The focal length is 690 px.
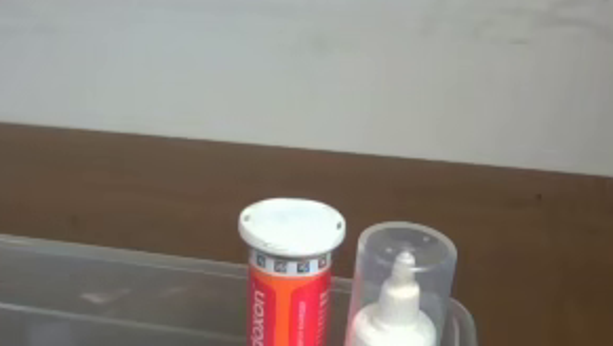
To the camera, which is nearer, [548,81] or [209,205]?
[209,205]

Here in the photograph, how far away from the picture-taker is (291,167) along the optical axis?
1.957 ft

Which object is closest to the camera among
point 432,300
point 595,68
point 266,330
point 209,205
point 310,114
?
point 432,300

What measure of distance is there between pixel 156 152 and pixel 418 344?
45.1 cm

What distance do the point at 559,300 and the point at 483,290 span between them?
0.158ft

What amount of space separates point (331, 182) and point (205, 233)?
0.127 metres

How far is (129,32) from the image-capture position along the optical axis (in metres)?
0.621

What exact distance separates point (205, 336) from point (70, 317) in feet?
0.198

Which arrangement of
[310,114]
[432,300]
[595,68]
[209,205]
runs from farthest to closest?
[310,114], [595,68], [209,205], [432,300]

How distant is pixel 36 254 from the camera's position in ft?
0.939

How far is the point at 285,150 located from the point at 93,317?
13.95 inches

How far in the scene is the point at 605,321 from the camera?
1.335 ft

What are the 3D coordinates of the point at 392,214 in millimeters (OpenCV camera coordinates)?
(67, 32, 524)

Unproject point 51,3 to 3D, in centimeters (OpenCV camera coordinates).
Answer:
(-22.4, -14.8, 62.1)

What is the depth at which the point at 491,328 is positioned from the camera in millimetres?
400

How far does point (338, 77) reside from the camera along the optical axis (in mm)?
610

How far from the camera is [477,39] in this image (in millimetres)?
577

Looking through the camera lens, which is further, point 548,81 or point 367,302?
point 548,81

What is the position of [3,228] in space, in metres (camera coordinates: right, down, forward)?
(-0.214, 0.040, 0.489)

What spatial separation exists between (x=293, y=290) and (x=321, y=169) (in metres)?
0.384

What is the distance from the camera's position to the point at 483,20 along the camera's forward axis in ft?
1.869

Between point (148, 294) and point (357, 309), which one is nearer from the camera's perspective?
point (357, 309)

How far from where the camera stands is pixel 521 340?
390mm
